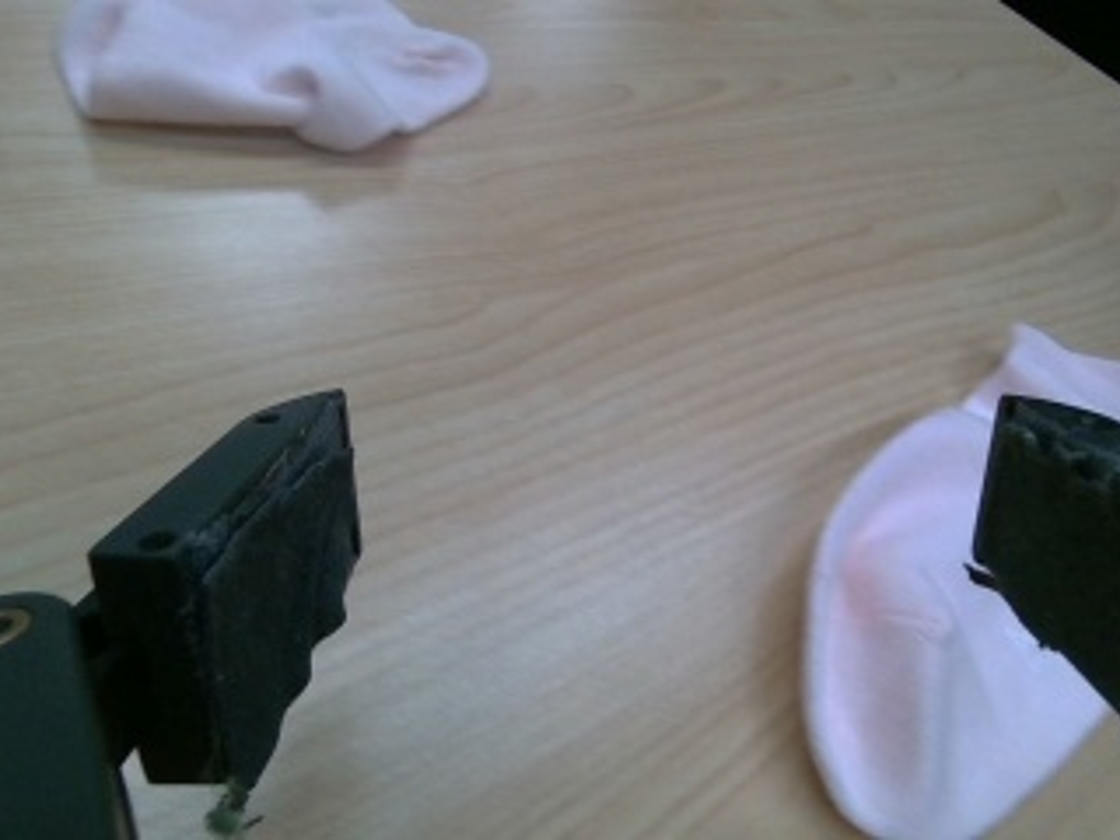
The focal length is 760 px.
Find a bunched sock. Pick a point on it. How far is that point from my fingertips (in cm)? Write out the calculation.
Where the fingertips would meet: pixel (656, 470), depth ≈ 11.4 cm
Bunched sock: pixel (271, 61), depth ≈ 20.7 cm
Ahead = object depth − fingertip depth = 20.7 − 11.4 = 9.3 cm
Right of the fingertips ≈ -9.7 cm
Down from the fingertips ≈ -10.6 cm
Total distance = √(ahead² + right² + down²) = √(9.3² + (-9.7)² + (-10.6)²) = 17.1 cm
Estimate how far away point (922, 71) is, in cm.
39.2
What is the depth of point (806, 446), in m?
0.20
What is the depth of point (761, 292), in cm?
23.2
